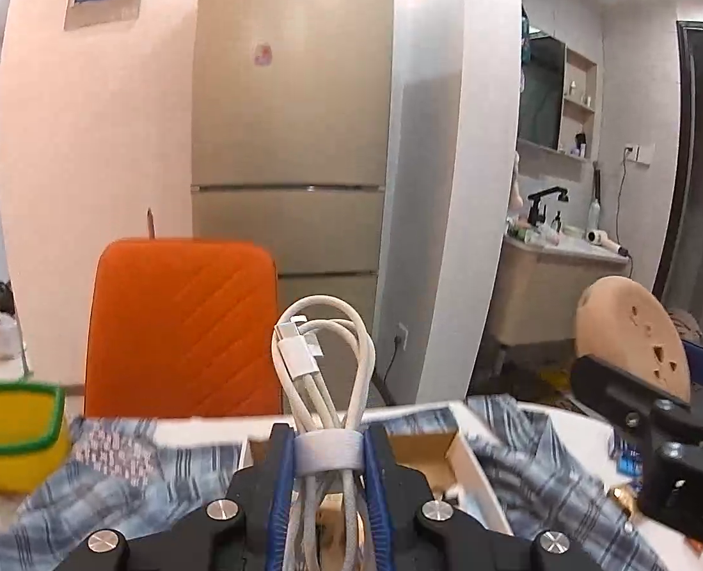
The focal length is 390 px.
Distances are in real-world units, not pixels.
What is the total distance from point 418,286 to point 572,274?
0.68m

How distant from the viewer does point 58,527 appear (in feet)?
0.71

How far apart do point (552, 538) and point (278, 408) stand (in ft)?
1.98

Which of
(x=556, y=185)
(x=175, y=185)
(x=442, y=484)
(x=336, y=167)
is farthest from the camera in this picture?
(x=556, y=185)

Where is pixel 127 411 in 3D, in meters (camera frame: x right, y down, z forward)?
(-0.419, 0.227, 0.622)

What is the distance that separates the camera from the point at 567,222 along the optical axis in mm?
1899

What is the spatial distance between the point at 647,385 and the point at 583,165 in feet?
7.22

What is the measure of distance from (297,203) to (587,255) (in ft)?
3.98

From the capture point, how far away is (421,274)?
1.43 meters

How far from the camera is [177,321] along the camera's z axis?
2.035 ft

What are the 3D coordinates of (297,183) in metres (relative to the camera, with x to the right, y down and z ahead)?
(-0.138, -0.267, 0.995)

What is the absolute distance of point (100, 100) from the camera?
114.9 cm

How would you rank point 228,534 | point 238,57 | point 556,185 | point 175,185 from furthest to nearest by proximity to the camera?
point 556,185
point 175,185
point 238,57
point 228,534

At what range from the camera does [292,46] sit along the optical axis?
866 millimetres

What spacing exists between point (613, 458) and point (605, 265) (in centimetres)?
136.0

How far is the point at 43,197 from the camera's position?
1.19 meters

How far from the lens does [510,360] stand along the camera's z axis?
2.12m

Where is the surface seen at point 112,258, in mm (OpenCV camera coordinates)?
(-420, -59, 604)

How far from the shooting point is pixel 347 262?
43.64 inches

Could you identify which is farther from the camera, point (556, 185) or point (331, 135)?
point (556, 185)

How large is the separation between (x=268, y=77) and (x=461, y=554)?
3.381ft

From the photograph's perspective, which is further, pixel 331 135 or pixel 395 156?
pixel 395 156
